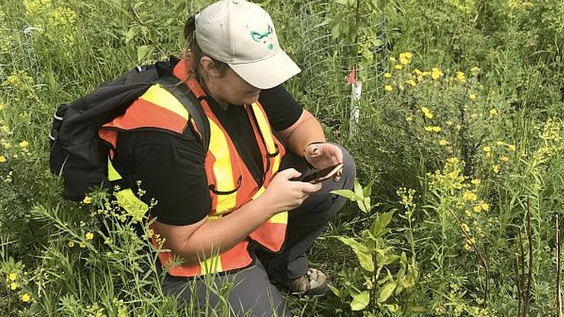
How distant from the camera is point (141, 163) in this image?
2230 mm

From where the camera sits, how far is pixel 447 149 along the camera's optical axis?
2953mm

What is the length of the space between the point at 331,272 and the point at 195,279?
0.93 meters

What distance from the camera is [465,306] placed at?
2249 millimetres

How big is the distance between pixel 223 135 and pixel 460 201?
97cm

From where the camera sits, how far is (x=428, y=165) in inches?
121

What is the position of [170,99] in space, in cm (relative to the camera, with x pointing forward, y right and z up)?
(223, -38, 20)

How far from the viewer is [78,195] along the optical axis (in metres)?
2.38

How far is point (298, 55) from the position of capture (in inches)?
160

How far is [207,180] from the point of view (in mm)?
2343

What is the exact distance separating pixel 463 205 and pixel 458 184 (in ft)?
0.53

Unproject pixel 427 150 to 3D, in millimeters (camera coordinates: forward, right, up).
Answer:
(3000, 674, 38)

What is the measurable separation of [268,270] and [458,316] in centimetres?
93

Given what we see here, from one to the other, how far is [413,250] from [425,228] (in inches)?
9.1

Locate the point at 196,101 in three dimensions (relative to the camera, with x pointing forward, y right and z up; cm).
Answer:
(230, -30, 20)

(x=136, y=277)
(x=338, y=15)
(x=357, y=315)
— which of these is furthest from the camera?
(x=338, y=15)

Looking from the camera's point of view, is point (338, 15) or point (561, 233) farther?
point (338, 15)

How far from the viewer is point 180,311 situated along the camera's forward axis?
2405mm

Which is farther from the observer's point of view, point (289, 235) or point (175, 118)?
point (289, 235)

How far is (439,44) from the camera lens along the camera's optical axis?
13.6 feet

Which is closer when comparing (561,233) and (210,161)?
(210,161)

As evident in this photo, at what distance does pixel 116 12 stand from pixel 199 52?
7.36ft

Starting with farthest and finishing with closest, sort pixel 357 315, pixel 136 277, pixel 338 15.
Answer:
1. pixel 338 15
2. pixel 357 315
3. pixel 136 277
